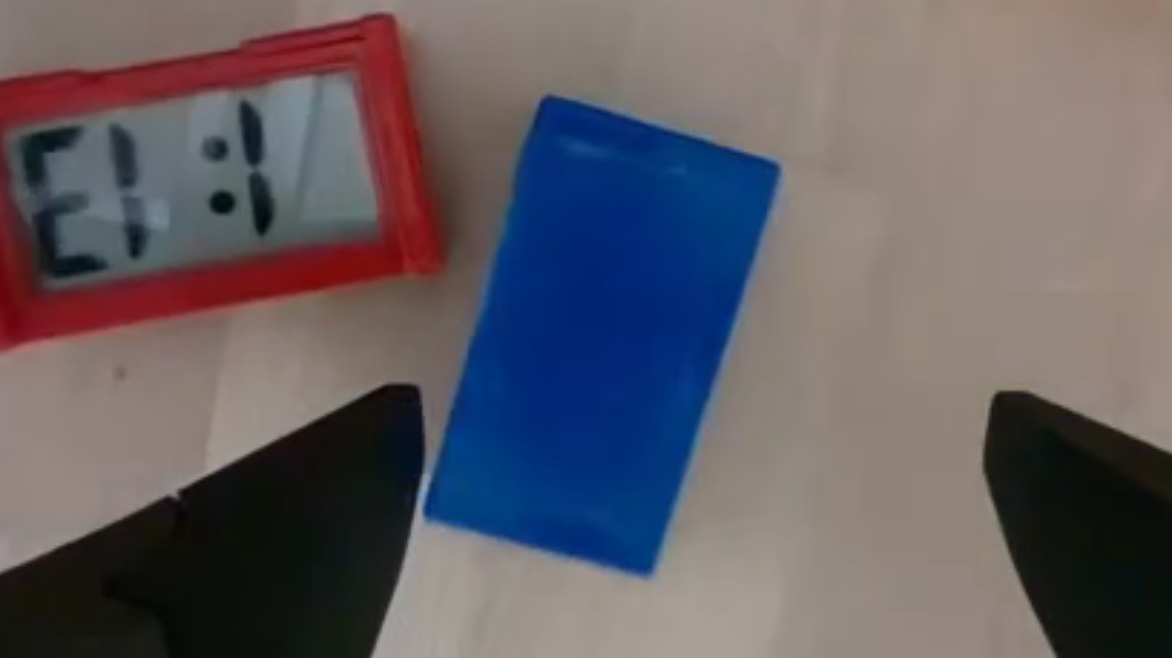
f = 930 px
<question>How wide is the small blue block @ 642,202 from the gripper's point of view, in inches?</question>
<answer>1.3 in</answer>
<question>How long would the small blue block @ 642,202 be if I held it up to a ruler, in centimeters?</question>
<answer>6.1 cm</answer>
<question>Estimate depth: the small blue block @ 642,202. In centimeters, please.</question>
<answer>12.7 cm</answer>
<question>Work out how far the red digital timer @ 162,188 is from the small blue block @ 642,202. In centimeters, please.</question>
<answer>6.4 cm</answer>
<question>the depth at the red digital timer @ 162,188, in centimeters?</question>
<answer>12.4 cm</answer>
